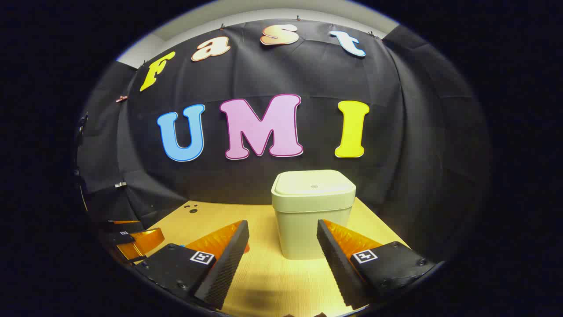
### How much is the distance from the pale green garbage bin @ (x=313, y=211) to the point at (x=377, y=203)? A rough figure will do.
Somewhere around 0.72m.

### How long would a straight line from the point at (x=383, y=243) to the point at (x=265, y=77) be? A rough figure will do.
They're about 0.87m apart.

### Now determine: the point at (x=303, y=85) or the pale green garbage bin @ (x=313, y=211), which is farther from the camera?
The point at (x=303, y=85), I'd say.

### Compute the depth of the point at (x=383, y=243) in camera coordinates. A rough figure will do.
0.31m or so.

